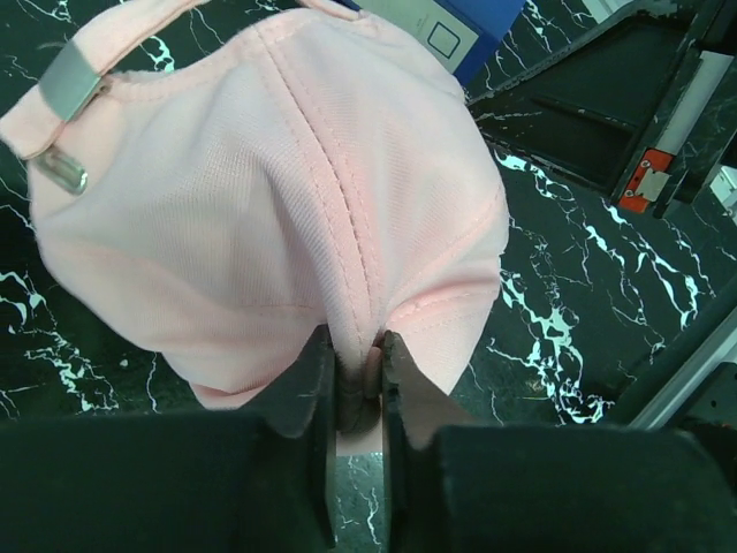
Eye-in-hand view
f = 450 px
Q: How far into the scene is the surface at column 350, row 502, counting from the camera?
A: approx. 34.6 cm
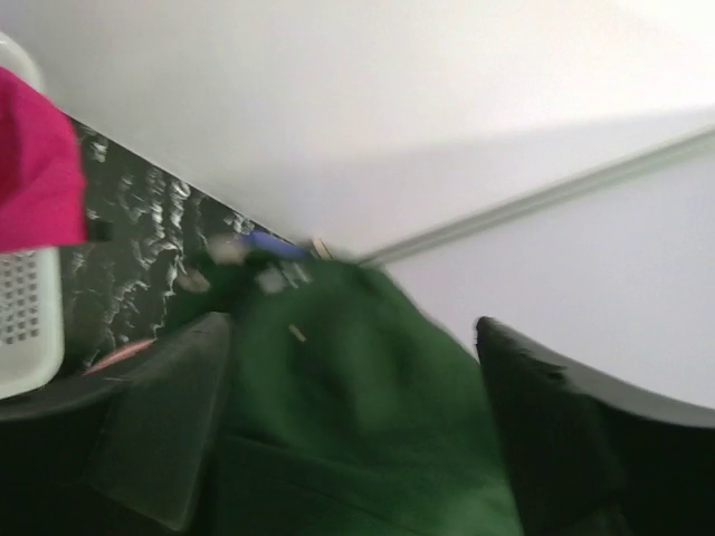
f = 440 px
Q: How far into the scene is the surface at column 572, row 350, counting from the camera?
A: approx. 77.6 cm
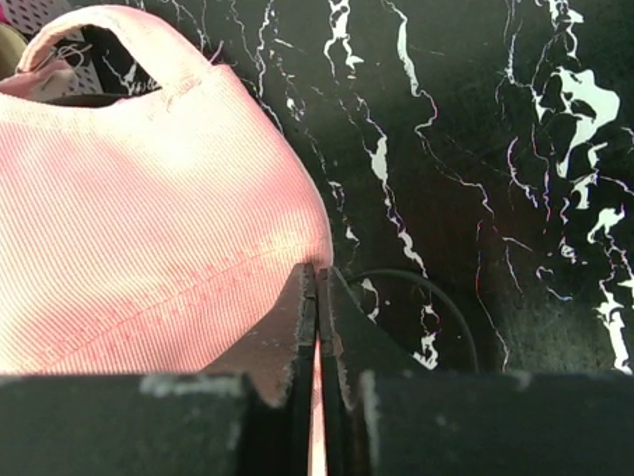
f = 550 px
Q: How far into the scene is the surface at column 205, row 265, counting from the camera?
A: approx. 14.2 cm
